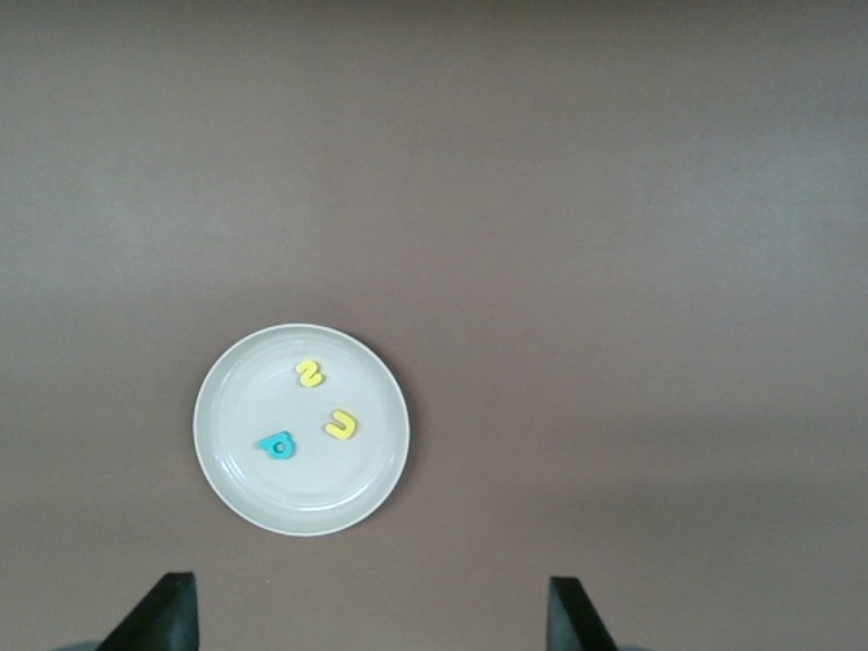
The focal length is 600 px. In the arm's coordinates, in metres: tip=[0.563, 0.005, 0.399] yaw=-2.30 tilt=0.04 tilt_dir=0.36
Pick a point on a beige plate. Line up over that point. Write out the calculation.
Beige plate: pixel (306, 497)
Where the gripper would land: (414, 393)
Error right in the image ≈ -0.105 m
Error up in the image ≈ -0.098 m
Image right, in the arm's axes = (cos(yaw), sin(yaw)) = (cos(-2.30), sin(-2.30)) = (-0.666, -0.746)
Image up, in the arm's axes = (-sin(yaw), cos(yaw)) = (0.746, -0.666)
Move = error right * image right + error up * image up = -0.105 * (-0.666, -0.746) + (-0.098) * (0.746, -0.666) = (-0.003, 0.144) m
Goal = tip + move = (0.563, 0.005) + (-0.003, 0.144) = (0.560, 0.149) m
Distance to move = sqrt((-0.003)^2 + 0.144^2) = 0.144 m
Lined up before the move (within 0.02 m)? 0.144 >= 0.02, so no
